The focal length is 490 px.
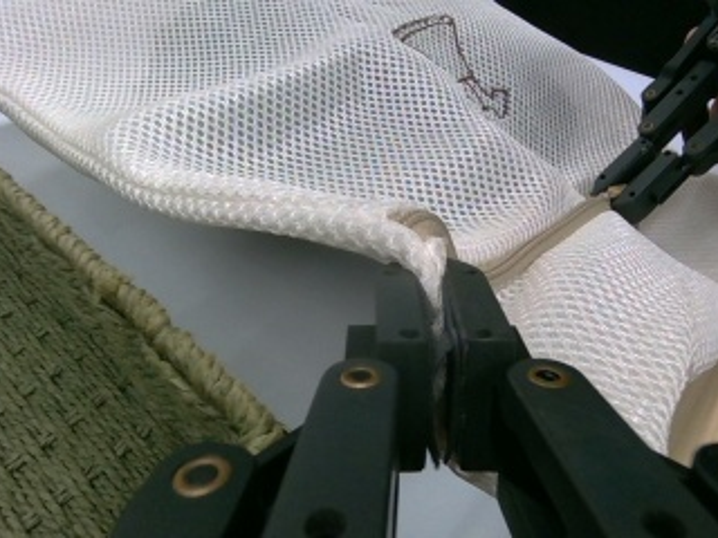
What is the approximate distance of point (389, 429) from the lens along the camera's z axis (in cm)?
6.2

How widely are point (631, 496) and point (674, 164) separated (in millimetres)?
241

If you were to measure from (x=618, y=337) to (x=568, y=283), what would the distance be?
27 mm

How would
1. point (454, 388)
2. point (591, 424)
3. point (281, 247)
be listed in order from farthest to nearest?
1. point (281, 247)
2. point (454, 388)
3. point (591, 424)

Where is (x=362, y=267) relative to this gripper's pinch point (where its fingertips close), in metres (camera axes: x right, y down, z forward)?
(-0.012, -0.008, 0.171)

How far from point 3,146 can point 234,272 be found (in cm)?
19.7

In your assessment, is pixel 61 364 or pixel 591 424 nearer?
pixel 591 424

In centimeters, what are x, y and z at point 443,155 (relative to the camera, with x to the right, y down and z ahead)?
(3.8, -5.1, 21.7)

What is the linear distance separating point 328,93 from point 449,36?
11.1 centimetres

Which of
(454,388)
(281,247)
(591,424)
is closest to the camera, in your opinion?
(591,424)

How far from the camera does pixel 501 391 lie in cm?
7.6

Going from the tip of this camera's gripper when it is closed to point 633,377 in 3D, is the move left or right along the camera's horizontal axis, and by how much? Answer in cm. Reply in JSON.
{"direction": "right", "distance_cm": 8.0}

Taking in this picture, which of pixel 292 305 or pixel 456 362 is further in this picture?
pixel 292 305

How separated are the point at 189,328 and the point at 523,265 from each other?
0.530 feet

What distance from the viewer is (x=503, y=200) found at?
8.09 inches

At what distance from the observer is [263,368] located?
23.3 cm

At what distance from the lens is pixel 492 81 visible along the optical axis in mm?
290

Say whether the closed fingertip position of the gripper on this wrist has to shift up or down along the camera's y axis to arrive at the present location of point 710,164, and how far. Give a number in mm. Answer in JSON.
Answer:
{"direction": "up", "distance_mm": 58}

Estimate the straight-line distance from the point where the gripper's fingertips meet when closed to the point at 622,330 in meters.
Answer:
0.103

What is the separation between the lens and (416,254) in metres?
0.124

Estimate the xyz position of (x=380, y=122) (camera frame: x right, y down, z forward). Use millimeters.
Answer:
(10, -68, 224)

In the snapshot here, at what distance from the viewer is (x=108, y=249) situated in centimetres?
27.9

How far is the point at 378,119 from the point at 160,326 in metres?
0.156

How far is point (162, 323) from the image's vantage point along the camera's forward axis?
0.101m

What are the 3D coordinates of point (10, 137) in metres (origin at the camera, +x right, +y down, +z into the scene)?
(-0.236, -0.089, 0.338)

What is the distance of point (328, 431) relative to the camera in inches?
2.44

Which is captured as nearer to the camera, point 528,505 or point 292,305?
point 528,505
